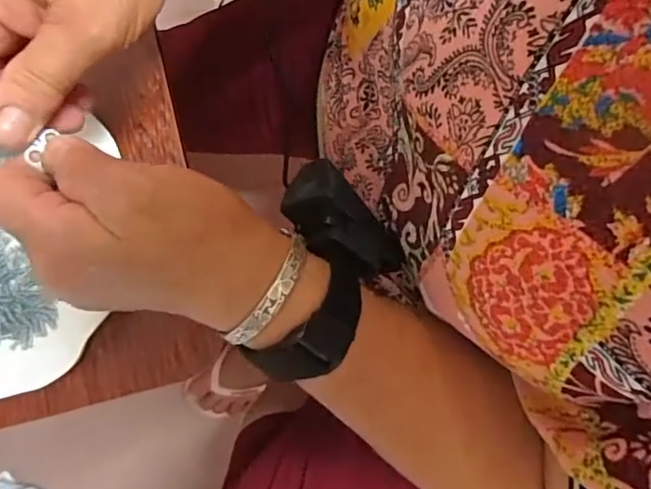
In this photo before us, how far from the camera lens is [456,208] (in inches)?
8.81

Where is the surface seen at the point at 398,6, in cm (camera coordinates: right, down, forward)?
(3.1, -10.2, 22.8)

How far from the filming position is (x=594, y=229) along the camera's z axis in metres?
0.182

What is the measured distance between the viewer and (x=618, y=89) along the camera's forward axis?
0.171 m

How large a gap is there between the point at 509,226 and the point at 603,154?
4.1 centimetres

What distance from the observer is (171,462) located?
88.9 cm

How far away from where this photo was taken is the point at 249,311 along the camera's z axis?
0.227m

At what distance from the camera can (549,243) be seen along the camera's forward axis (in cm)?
19.4

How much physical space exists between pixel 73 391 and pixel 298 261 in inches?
7.06

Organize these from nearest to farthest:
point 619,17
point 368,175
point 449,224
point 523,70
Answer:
1. point 619,17
2. point 523,70
3. point 449,224
4. point 368,175

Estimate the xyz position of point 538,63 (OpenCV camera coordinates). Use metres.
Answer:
(0.072, -0.062, 0.185)

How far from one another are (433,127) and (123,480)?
32.30 inches

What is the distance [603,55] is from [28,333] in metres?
0.307

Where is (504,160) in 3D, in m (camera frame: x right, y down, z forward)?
(0.065, -0.032, 0.202)

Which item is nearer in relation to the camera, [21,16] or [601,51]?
[601,51]

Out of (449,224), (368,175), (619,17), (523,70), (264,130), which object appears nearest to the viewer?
(619,17)

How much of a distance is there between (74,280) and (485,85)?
168 millimetres

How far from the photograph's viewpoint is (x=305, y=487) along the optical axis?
17.99 inches

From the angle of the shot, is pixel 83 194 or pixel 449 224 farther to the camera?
pixel 449 224

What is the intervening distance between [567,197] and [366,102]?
5.47 inches

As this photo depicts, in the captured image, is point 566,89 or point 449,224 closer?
point 566,89

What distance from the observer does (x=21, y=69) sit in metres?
0.202

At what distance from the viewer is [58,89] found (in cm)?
20.8
